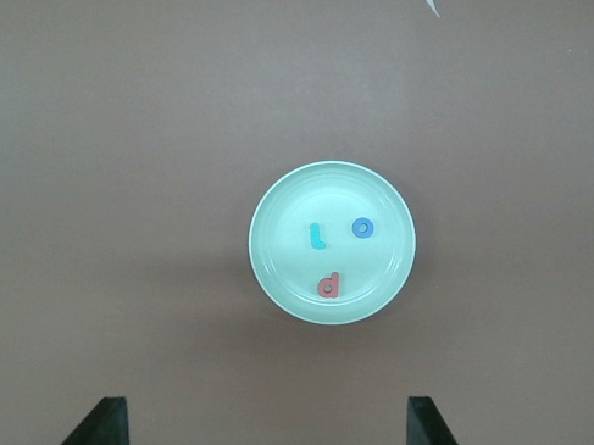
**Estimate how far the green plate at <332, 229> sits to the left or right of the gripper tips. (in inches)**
Around 2.0 in to the right.

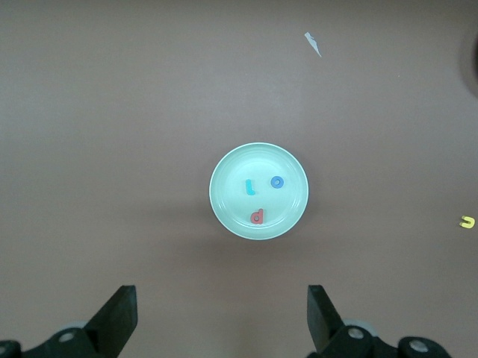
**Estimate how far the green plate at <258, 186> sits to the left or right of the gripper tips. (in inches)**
Around 1.7 in to the right.

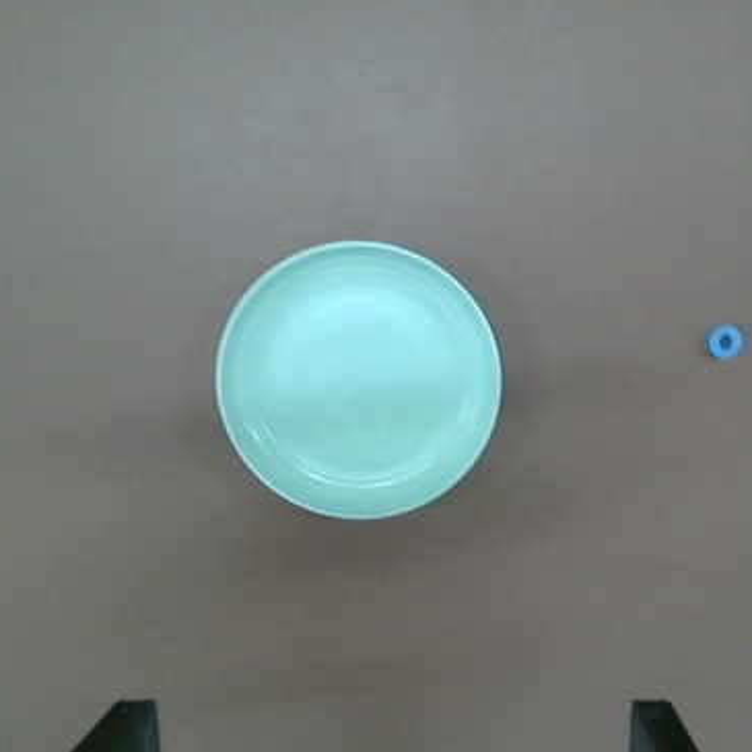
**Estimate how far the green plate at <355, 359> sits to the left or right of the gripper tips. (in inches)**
Around 2.2 in to the left.

